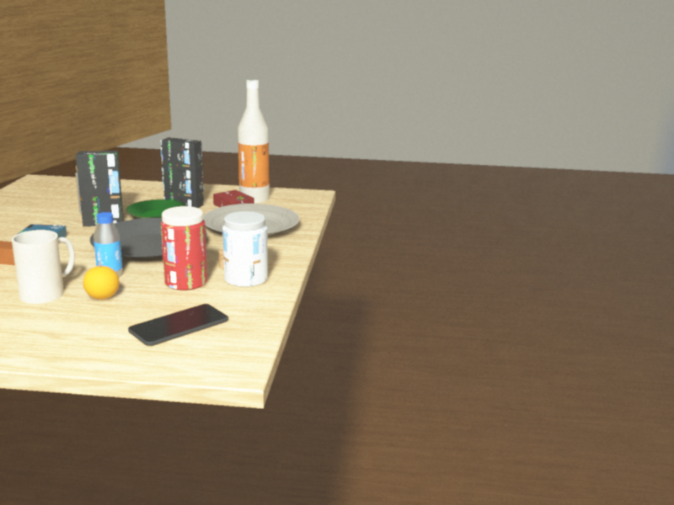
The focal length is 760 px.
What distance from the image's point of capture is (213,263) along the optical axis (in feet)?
5.06

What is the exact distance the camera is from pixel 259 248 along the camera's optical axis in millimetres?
1416

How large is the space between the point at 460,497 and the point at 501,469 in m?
0.20

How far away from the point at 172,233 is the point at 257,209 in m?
0.48

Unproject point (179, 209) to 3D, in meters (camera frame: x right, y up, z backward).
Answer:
(-0.291, 0.079, -1.409)

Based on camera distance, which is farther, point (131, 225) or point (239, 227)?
point (131, 225)

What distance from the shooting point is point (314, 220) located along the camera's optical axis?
5.945ft

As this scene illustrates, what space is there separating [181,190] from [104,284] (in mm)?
564

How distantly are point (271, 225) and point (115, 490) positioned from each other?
1046 mm

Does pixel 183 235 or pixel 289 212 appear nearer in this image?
pixel 183 235

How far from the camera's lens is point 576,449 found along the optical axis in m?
2.50

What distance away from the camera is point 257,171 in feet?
6.25

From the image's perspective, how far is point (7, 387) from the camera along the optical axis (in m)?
1.14

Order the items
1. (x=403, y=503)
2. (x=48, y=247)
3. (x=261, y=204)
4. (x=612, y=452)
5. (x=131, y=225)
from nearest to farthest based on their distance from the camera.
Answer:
(x=48, y=247) → (x=131, y=225) → (x=261, y=204) → (x=403, y=503) → (x=612, y=452)

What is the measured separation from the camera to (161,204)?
1.86m

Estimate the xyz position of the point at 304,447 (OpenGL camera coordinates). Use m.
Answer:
(-0.106, -0.636, -2.479)

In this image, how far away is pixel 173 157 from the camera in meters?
1.84
